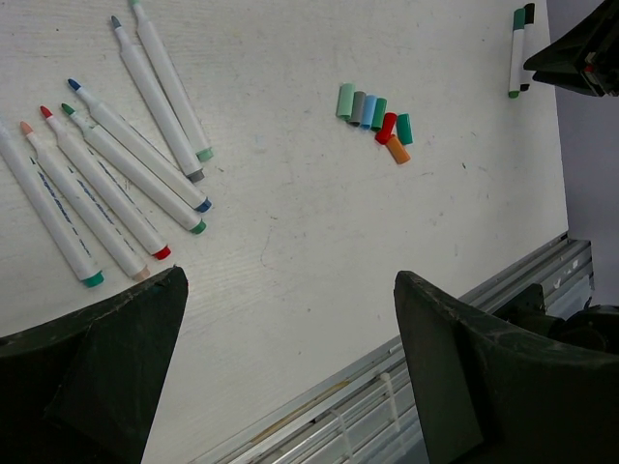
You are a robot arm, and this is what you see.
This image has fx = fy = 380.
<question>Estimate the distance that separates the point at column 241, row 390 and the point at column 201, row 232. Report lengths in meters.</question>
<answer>About 0.128 m</answer>
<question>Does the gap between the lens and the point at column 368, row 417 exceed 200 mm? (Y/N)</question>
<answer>Y</answer>
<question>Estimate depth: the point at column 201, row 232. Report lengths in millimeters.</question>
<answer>About 275 mm</answer>
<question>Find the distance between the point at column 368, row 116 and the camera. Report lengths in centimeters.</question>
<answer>About 35.1 cm</answer>
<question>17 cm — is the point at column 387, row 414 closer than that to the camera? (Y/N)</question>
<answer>N</answer>
